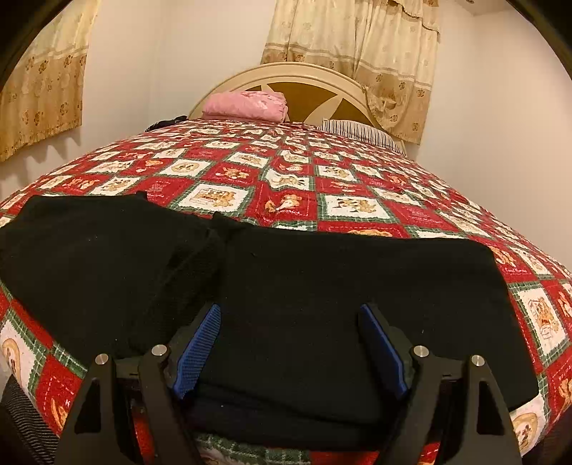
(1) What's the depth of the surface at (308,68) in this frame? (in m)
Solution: 1.394 meters
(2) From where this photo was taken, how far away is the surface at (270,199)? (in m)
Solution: 0.270 meters
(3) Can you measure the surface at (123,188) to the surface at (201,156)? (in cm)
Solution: 19.4 centimeters
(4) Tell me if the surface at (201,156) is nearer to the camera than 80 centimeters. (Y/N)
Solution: Y
